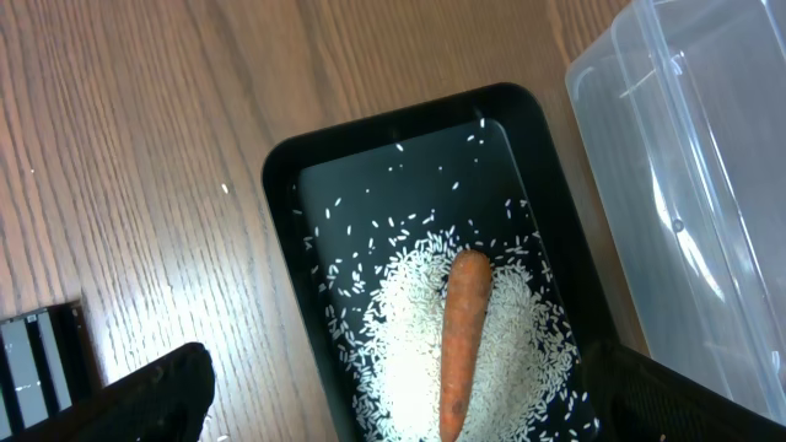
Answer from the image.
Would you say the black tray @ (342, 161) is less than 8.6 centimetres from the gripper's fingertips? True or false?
False

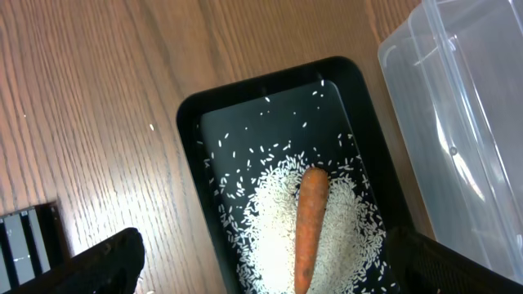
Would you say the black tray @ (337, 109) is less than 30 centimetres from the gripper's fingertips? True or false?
True

